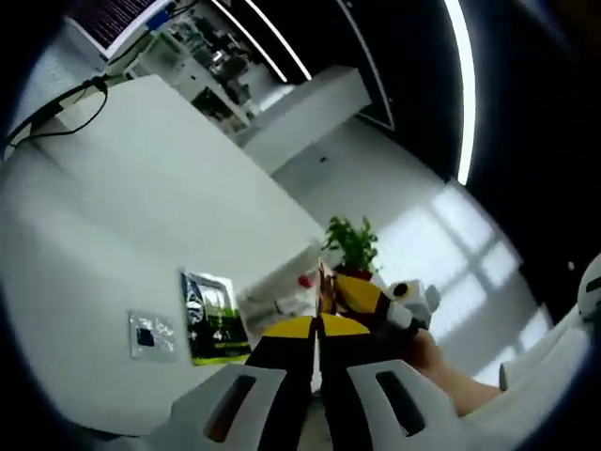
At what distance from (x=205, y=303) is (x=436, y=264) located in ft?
8.495

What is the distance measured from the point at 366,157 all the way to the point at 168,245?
3.462 metres

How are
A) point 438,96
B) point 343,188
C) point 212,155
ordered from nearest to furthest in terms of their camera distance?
point 212,155
point 438,96
point 343,188

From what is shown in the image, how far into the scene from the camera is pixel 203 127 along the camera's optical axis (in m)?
0.756

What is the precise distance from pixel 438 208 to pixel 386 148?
4.685 feet

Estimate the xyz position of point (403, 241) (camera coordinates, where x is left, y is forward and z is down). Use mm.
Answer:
(-1314, 2418, 236)

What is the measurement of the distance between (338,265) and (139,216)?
113.4 cm

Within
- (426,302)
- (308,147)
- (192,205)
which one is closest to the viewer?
(426,302)

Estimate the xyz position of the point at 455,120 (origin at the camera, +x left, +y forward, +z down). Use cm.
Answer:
(-203.6, 182.2, -139.1)

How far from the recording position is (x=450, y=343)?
5.142 feet

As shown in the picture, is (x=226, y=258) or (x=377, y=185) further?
(x=377, y=185)

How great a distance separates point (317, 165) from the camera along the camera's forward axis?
11.986 feet

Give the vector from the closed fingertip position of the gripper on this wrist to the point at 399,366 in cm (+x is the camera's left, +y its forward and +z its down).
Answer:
(-3.5, -7.5, -0.1)

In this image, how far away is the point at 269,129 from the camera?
2.675 meters

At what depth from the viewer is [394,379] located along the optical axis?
0.045 meters

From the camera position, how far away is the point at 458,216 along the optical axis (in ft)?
6.987

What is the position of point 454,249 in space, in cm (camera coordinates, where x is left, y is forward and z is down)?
(-192.3, 202.1, 32.4)

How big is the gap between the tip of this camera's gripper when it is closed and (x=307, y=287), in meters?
0.249

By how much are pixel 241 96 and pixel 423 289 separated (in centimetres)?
351.3

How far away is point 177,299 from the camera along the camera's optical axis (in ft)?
0.772

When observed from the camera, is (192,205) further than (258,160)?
No

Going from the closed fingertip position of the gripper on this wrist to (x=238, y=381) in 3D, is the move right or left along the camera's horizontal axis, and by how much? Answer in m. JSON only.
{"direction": "left", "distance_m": 0.019}

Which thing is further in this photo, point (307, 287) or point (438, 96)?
point (438, 96)

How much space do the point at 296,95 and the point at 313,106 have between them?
379 mm

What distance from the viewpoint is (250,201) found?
74.7 centimetres

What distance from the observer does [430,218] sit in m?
2.336

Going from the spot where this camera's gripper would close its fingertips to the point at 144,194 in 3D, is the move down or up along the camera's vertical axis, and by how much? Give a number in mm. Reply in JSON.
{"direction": "up", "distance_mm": 105}
